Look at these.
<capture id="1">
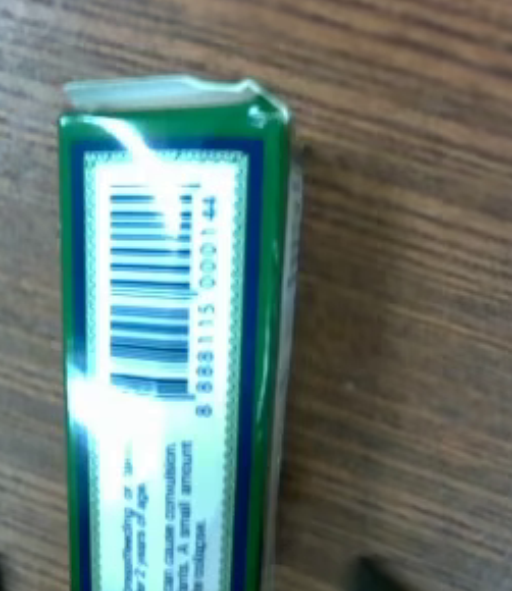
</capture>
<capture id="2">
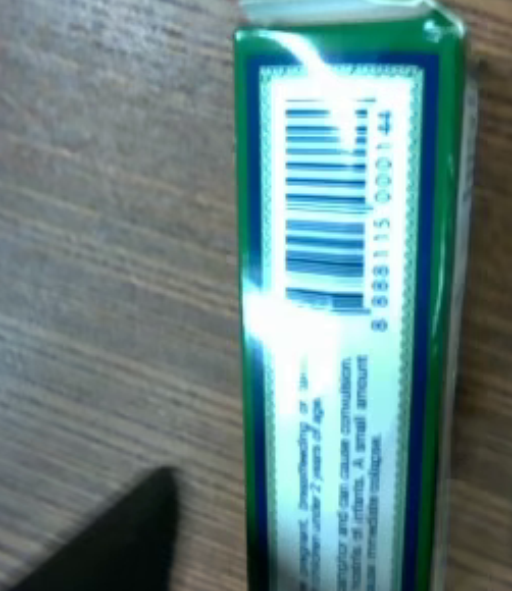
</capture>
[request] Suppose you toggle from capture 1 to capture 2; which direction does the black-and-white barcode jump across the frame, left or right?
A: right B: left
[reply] A
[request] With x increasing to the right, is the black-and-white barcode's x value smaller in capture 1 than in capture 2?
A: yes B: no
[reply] A
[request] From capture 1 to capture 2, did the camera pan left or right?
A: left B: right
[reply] A
